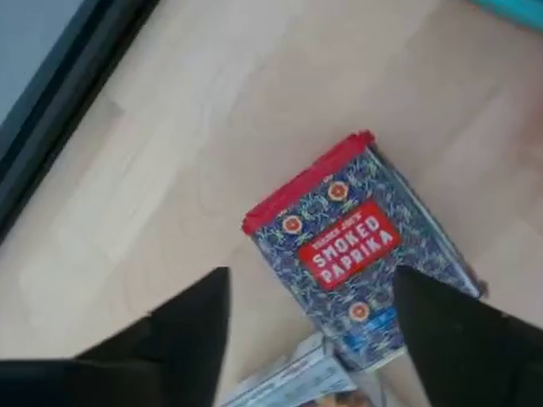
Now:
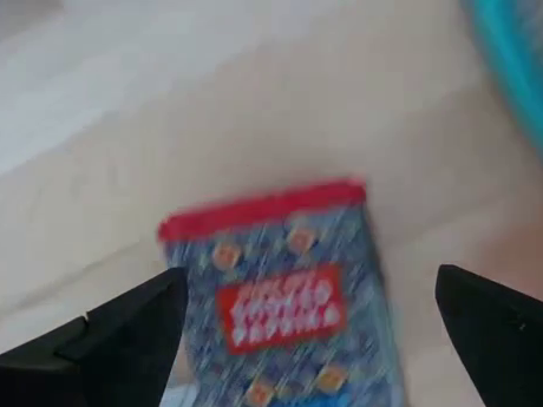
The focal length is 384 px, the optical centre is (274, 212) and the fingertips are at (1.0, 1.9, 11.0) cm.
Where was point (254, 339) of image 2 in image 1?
[338, 273]
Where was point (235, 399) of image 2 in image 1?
[344, 319]
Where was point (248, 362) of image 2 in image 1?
[342, 290]
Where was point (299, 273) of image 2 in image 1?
[348, 214]
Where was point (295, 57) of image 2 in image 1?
[287, 61]
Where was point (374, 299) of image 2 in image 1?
[414, 211]
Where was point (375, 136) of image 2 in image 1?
[373, 85]
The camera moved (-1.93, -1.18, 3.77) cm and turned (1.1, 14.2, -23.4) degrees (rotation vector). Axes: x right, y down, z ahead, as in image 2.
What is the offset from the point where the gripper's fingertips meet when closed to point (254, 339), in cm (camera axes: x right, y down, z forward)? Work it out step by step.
In image 1: (338, 273)
Lens distortion: small
Without the rotation = (338, 273) rotated by (-1.1, -14.2, 23.4) degrees = (214, 281)
Shift in y = 281 - 339 = -58 px
Pixels from centre = 281 - 212 = 69 px
Depth = (focal length * move down - pixels from centre * move ahead) / shift = (384 * (-1.18) - 69 * 3.77) / (-58) = (-453.12 - 260.13) / (-58) = -713.25 / (-58) = 12.3 cm
Right of the camera = (x - centre x) * depth / focal length = (254 - 274) * 12.3 / 384 = -0.6 cm
Down from the camera = (y - centre y) * depth / focal length = (339 - 212) * 12.3 / 384 = 4.1 cm
From the fingertips = (right, down, depth) - fingertips = (-0.6, 4.1, 12.3) - (1.0, 1.9, 11.0) = (-1.6, 2.2, 1.3) cm
Is that point where the fingertips would close? no
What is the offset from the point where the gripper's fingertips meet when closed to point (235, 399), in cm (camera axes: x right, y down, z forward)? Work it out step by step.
In image 1: (344, 319)
Lens distortion: small
Without the rotation = (344, 319) rotated by (-1.1, -14.2, 23.4) degrees = (201, 327)
Shift in y = 327 - 399 = -72 px
Pixels from centre = 327 - 212 = 115 px
Depth = (focal length * move down - pixels from centre * move ahead) / shift = (384 * (-1.18) - 115 * 3.77) / (-72) = (-453.12 - 433.55) / (-72) = -886.67 / (-72) = 12.3 cm
Right of the camera = (x - centre x) * depth / focal length = (235 - 274) * 12.3 / 384 = -1.2 cm
Down from the camera = (y - centre y) * depth / focal length = (399 - 212) * 12.3 / 384 = 6.0 cm
From the fingertips = (right, down, depth) - fingertips = (-1.2, 6.0, 12.3) - (1.0, 1.9, 11.0) = (-2.2, 4.1, 1.3) cm
Is that point where the fingertips would close? no
